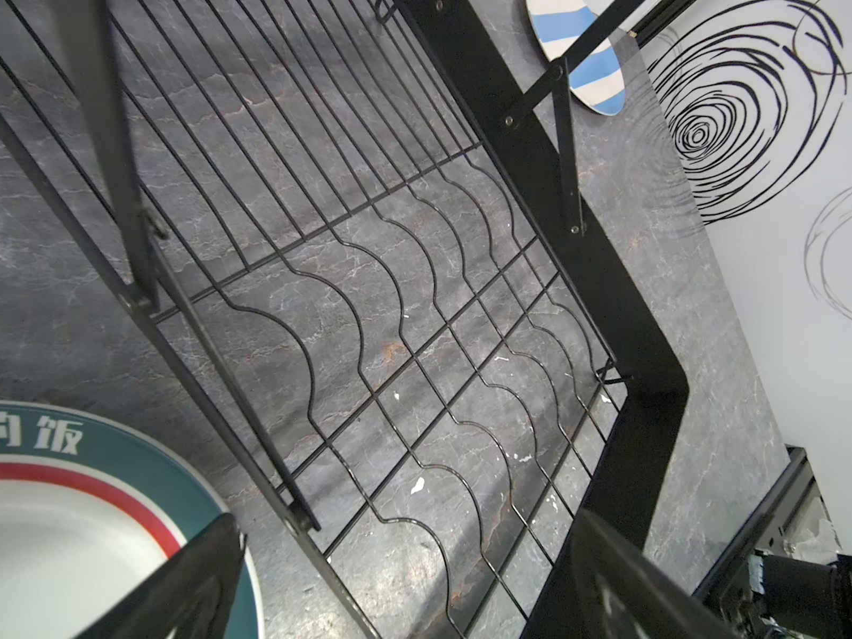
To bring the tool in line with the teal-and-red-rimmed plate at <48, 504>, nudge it left.
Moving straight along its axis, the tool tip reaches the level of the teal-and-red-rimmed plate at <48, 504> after 3 centimetres.
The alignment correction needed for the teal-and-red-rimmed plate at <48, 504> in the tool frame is 14 centimetres left and 3 centimetres down.
